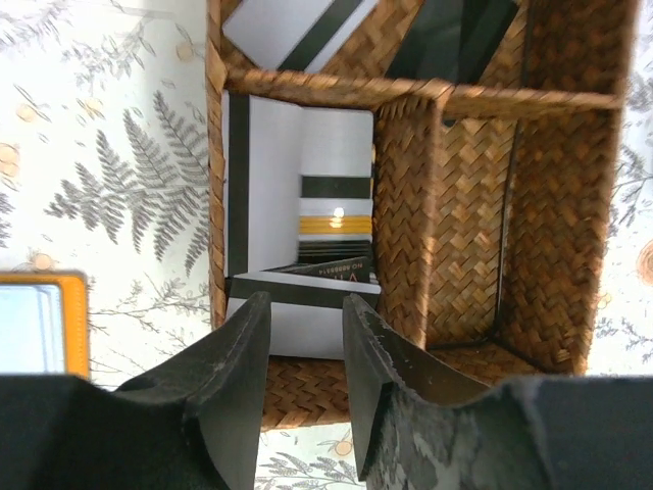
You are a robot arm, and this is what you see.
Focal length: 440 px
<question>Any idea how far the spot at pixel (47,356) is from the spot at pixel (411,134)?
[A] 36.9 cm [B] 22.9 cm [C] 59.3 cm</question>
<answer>[B]</answer>
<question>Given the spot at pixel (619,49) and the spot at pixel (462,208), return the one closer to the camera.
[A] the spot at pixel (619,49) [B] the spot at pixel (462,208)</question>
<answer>[A]</answer>
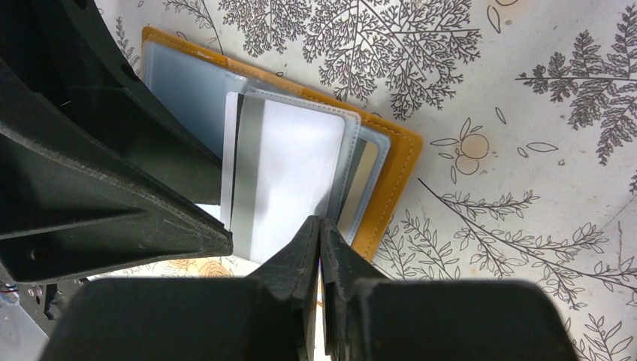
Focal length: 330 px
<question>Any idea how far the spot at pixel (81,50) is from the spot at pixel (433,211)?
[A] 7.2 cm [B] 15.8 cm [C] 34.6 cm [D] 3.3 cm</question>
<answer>[B]</answer>
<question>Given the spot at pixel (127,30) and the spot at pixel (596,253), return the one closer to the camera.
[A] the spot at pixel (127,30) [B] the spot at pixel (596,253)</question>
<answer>[B]</answer>
